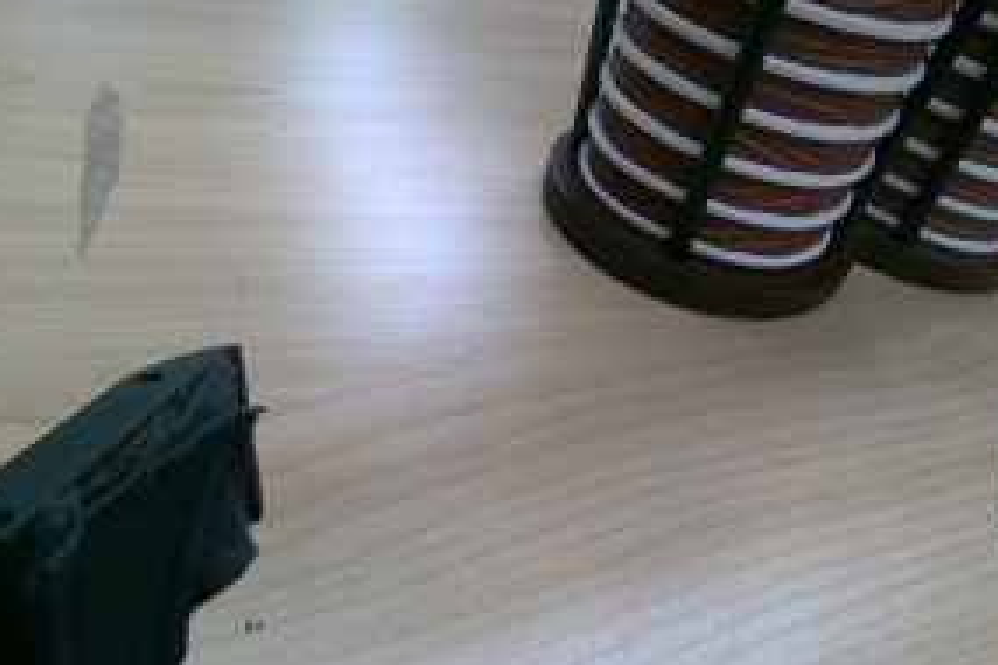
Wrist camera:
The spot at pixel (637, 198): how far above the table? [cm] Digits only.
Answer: 2.2
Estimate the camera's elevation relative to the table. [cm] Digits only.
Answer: 12.6
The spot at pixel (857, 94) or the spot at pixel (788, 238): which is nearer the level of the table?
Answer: spot at pixel (788, 238)
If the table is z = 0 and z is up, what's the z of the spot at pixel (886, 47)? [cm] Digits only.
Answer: 8.2
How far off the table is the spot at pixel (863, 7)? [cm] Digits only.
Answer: 9.0
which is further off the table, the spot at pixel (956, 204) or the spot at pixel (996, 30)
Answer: spot at pixel (996, 30)
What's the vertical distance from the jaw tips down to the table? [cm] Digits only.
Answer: 5.5
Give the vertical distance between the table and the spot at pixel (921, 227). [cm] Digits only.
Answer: 2.0
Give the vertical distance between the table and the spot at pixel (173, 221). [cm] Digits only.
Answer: 0.0
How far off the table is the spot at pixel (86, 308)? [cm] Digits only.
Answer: 0.0
